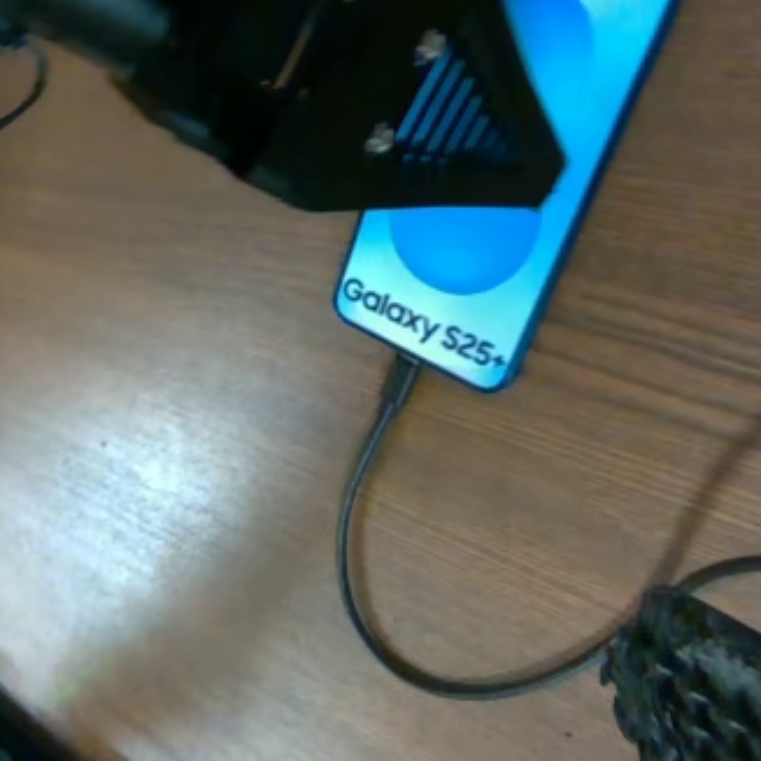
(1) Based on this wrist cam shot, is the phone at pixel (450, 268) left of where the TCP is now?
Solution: no
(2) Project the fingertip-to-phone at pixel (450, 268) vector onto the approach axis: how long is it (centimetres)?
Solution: 18.3
